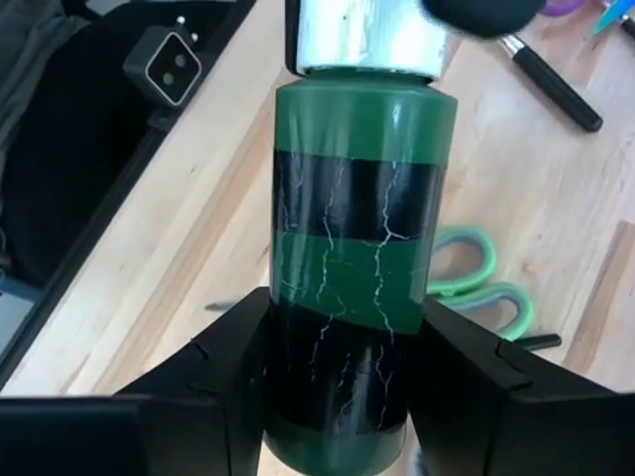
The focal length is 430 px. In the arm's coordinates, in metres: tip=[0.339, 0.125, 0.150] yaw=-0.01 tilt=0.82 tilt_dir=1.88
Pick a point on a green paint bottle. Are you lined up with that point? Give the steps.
Green paint bottle: at (365, 121)
Where the gripper would land if lowered vertically: (342, 309)
Gap right in the picture ≈ 0.016 m
Gap up in the picture ≈ 0.019 m
Picture right, in the arm's axes = (cos(yaw), sin(yaw)) = (cos(-0.01), sin(-0.01)) = (1.000, -0.010)
Picture up, in the arm's axes = (-sin(yaw), cos(yaw)) = (0.010, 1.000)
Move = gap right × picture right + gap up × picture up = 0.016 × (1.000, -0.010) + 0.019 × (0.010, 1.000) = (0.016, 0.019) m
New position = tip + move = (0.339, 0.125) + (0.016, 0.019) = (0.355, 0.144) m
Distance to move = √(0.016² + 0.019²) = 0.025 m
Lined up (within 0.02 m)? 0.025 ≥ 0.02, so no
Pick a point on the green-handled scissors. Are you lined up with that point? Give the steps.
Green-handled scissors: at (465, 292)
Where the gripper would land if lowered vertically: (342, 309)
Gap right in the picture ≈ 0.038 m
Gap up in the picture ≈ 0.041 m
Picture right, in the arm's axes = (cos(yaw), sin(yaw)) = (cos(-0.01), sin(-0.01)) = (1.000, -0.010)
Picture up, in the arm's axes = (-sin(yaw), cos(yaw)) = (0.010, 1.000)
Move = gap right × picture right + gap up × picture up = 0.038 × (1.000, -0.010) + 0.041 × (0.010, 1.000) = (0.038, 0.041) m
New position = tip + move = (0.339, 0.125) + (0.038, 0.041) = (0.377, 0.166) m
Distance to move = √(0.038² + 0.041²) = 0.056 m
Lined up (within 0.02 m)? 0.056 ≥ 0.02, so no
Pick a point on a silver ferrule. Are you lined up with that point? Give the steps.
Silver ferrule: at (379, 35)
Where the gripper would land if lowered vertically: (342, 309)
Gap right in the picture ≈ 0.020 m
Gap up in the picture ≈ 0.032 m
Picture right, in the arm's axes = (cos(yaw), sin(yaw)) = (cos(-0.01), sin(-0.01)) = (1.000, -0.010)
Picture up, in the arm's axes = (-sin(yaw), cos(yaw)) = (0.010, 1.000)
Move = gap right × picture right + gap up × picture up = 0.020 × (1.000, -0.010) + 0.032 × (0.010, 1.000) = (0.020, 0.032) m
New position = tip + move = (0.339, 0.125) + (0.020, 0.032) = (0.359, 0.157) m
Distance to move = √(0.020² + 0.032²) = 0.038 m
Lined up (within 0.02 m)? 0.038 ≥ 0.02, so no
